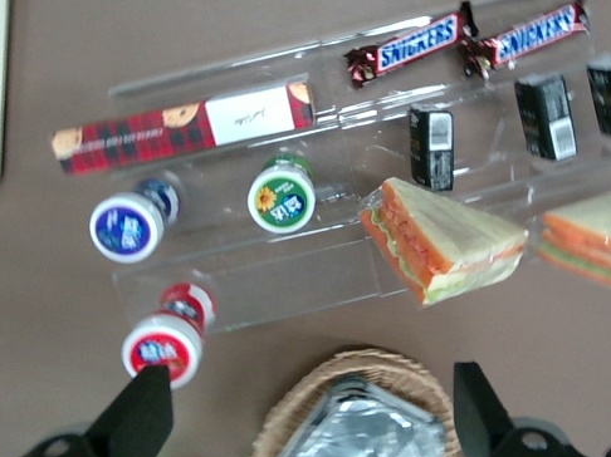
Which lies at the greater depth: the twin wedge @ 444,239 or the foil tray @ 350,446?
The foil tray is further away.

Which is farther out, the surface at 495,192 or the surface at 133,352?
That would be the surface at 495,192.

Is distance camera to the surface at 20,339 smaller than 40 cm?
No

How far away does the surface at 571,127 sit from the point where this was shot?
Somewhere near 40.4 cm.

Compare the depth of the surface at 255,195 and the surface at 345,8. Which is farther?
The surface at 345,8 lies farther out.

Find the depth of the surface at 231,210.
It's about 57.0 cm away.

